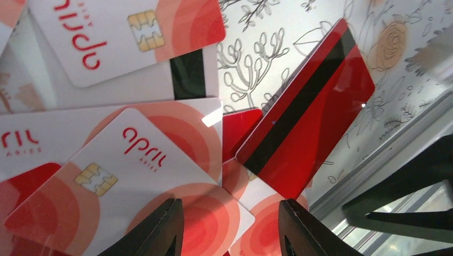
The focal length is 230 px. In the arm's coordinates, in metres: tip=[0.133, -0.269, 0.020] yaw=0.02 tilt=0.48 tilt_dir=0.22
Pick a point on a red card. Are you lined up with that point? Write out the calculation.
Red card: pixel (283, 152)
Spot straight below the gripper: (219, 194)
Offset right in the image: about 0.036 m
Offset up in the image: about 0.012 m
Image right, in the arm's axes = (cos(yaw), sin(yaw)) = (cos(0.02), sin(0.02)) = (1.000, 0.020)
Image up, in the arm's axes = (-sin(yaw), cos(yaw)) = (-0.020, 1.000)
Move = offset right * image right + offset up * image up = 0.036 * (1.000, 0.020) + 0.012 * (-0.020, 1.000) = (0.036, 0.013) m
Target = tip + move = (0.133, -0.269) + (0.036, 0.013) = (0.169, -0.256) m
Distance to move = sqrt(0.036^2 + 0.013^2) = 0.038 m
Lined up (within 0.02 m)? 0.038 >= 0.02, so no
